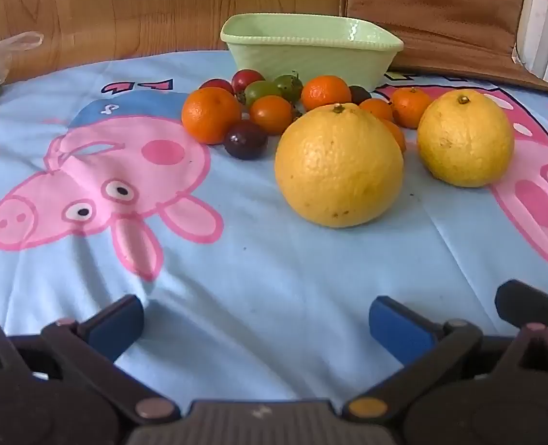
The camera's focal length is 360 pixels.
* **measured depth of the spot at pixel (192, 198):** 202 mm.
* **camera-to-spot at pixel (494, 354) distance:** 76 mm.
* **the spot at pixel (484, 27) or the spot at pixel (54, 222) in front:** The spot at pixel (54, 222).
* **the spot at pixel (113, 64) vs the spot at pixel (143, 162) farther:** The spot at pixel (113, 64).
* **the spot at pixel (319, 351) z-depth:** 138 mm.
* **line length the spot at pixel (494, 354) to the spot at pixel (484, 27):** 653 mm.
